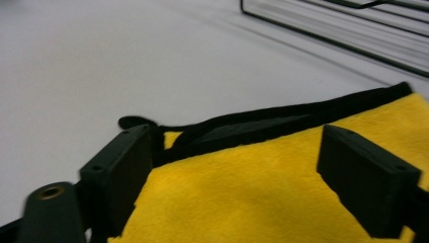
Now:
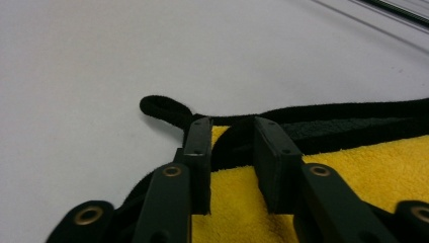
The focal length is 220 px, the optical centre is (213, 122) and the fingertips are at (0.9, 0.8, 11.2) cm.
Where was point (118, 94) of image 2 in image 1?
[102, 117]
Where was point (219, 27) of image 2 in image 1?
[183, 60]
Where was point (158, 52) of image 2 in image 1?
[134, 82]
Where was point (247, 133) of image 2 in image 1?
[197, 133]
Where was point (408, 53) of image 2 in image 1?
[327, 67]
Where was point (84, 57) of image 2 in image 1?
[75, 91]
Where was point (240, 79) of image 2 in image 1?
[198, 97]
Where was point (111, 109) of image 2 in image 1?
[96, 129]
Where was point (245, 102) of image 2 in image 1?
[202, 114]
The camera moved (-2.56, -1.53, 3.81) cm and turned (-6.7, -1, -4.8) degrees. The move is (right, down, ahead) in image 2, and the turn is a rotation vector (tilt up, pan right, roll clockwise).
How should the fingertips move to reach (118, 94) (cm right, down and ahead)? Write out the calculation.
In image 1: (102, 117)
Lens distortion: small
Corrected for the turn = (102, 117) rotated by (6.7, 1, 4.8) degrees = (107, 82)
Shift in y = 82 - 94 = -12 px
Pixels from centre = 82 - 122 = -40 px
Depth = (focal length × move down - pixels from centre × move ahead) / shift = (220 × (-1.53) - (-40) × 3.81) / (-12) = (-336.6 - (-152.4)) / (-12) = -184.2 / (-12) = 15.3 cm
Right of the camera = (x - centre x) × depth / focal length = (118 - 213) × 15.3 / 220 = -6.6 cm
Down from the camera = (y - centre y) × depth / focal length = (94 - 122) × 15.3 / 220 = -1.9 cm
Offset = (right, down, depth) - fingertips = (-6.6, -1.9, 15.3) - (0.9, 0.8, 11.2) = (-7.5, -2.7, 4.1) cm
Would the fingertips close on that exact spot? no
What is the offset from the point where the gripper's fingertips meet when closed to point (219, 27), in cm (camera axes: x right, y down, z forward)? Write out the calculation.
In image 1: (183, 60)
Lens distortion: small
Corrected for the turn = (183, 60) rotated by (6.7, 1, 4.8) degrees = (192, 29)
Shift in x = 192 - 219 = -27 px
Pixels from centre = 192 - 213 = -21 px
Depth = (focal length × move right - pixels from centre × move ahead) / shift = (220 × (-2.56) - (-21) × 3.81) / (-27) = (-563.2 - (-80.01)) / (-27) = -483.19 / (-27) = 17.9 cm
Right of the camera = (x - centre x) × depth / focal length = (219 - 213) × 17.9 / 220 = 0.5 cm
Down from the camera = (y - centre y) × depth / focal length = (27 - 122) × 17.9 / 220 = -7.7 cm
Offset = (right, down, depth) - fingertips = (0.5, -7.7, 17.9) - (0.9, 0.8, 11.2) = (-0.4, -8.5, 6.7) cm
Would the fingertips close on that exact spot? no
